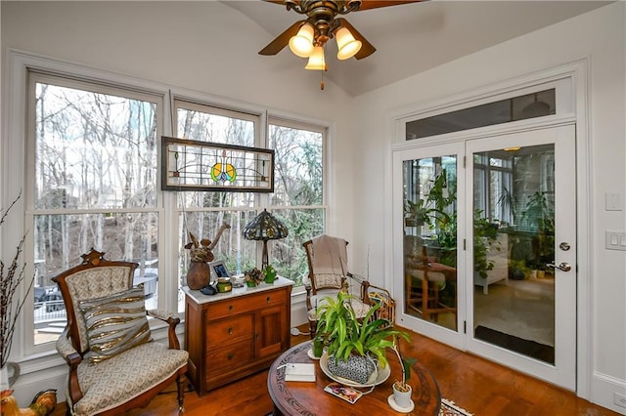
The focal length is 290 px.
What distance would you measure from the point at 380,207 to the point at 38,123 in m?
3.36

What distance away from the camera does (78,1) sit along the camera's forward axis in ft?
7.28

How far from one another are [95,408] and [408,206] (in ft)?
10.5

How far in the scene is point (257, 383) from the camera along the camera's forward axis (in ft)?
7.97

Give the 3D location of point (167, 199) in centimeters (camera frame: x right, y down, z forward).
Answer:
(-131, -8, 263)

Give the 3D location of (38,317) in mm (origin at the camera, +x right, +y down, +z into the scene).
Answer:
(-2040, 818, 2168)

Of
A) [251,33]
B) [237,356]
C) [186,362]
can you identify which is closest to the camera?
[186,362]

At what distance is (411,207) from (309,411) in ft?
8.54

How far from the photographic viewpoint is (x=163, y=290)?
263 cm

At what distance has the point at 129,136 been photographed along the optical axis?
2508mm

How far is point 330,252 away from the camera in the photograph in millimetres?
3398

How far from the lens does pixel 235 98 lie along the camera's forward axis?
3.02m

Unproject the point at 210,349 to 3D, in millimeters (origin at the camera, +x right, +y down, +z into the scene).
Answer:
(-799, 1105, 2279)

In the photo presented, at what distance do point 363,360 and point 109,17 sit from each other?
10.2 ft

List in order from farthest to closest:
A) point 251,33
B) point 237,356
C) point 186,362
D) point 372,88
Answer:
point 372,88, point 251,33, point 237,356, point 186,362

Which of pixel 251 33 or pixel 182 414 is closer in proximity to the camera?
pixel 182 414

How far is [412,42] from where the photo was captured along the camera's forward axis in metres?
2.96

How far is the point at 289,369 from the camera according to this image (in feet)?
5.49

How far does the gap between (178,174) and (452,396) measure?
293cm

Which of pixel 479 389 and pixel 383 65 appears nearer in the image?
pixel 479 389

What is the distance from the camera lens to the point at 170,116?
264cm

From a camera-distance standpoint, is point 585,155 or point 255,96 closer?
point 585,155

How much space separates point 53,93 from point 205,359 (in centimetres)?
234
